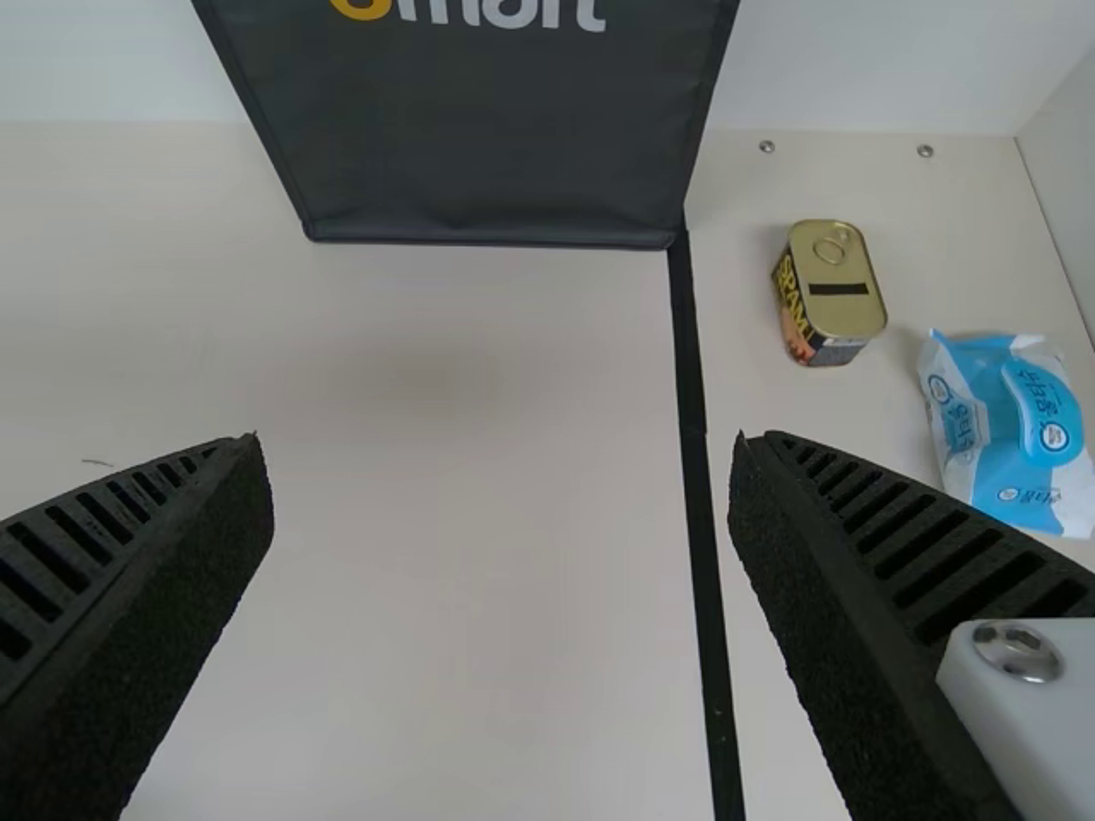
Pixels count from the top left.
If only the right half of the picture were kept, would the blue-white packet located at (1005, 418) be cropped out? No
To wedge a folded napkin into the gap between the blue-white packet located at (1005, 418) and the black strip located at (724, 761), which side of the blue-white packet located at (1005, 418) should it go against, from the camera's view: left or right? Left
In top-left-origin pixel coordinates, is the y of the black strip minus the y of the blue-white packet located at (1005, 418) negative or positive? Positive
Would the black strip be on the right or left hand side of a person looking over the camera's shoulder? Right
